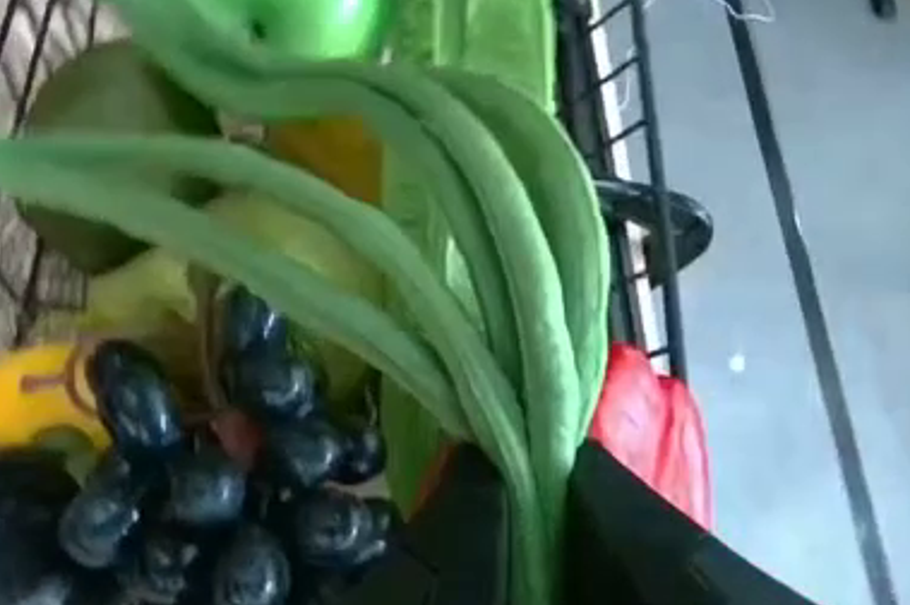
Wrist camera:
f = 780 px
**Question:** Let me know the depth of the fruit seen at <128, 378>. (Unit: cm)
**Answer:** Around 17.8 cm.

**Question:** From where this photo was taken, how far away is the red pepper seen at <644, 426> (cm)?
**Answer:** Maybe 19.1 cm.

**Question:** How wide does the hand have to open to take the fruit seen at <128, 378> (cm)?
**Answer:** About 1.6 cm across.

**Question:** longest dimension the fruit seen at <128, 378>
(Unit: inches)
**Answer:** It's about 1.1 in long.

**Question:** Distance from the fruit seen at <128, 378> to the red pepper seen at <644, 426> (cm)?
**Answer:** 12.3 cm or so.

